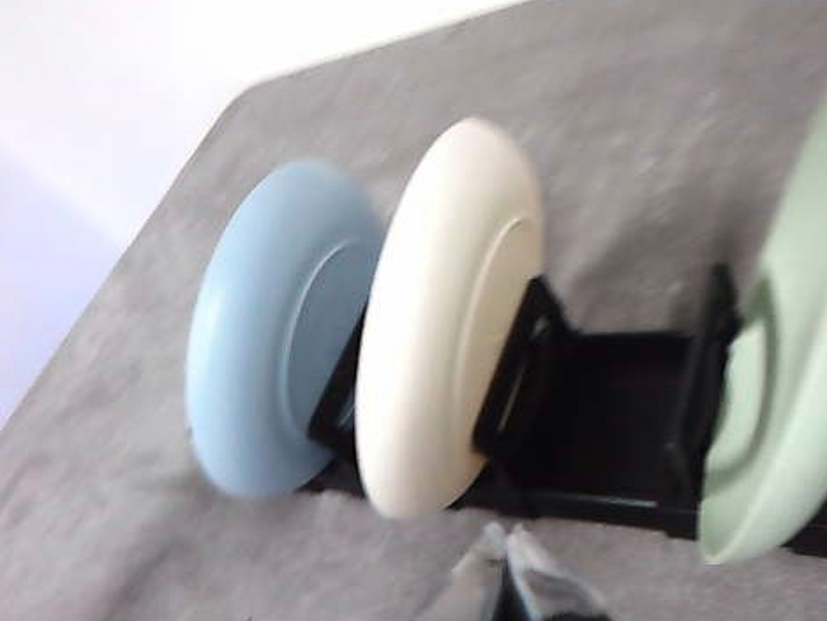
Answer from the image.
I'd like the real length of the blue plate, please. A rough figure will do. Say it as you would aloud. Seven inches
